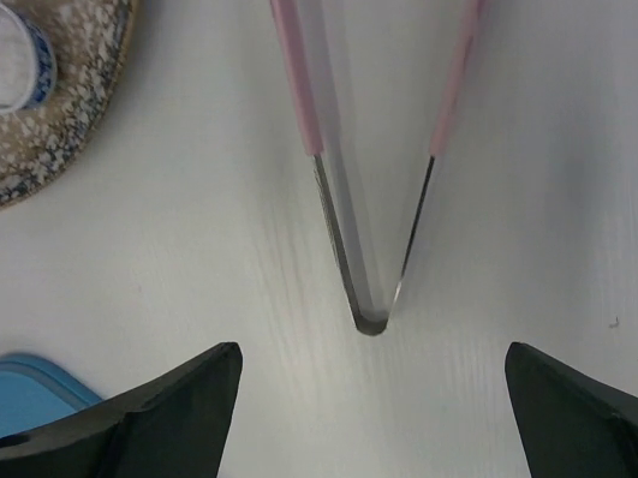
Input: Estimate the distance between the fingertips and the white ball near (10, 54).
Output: Around 18.5 cm, I'd say.
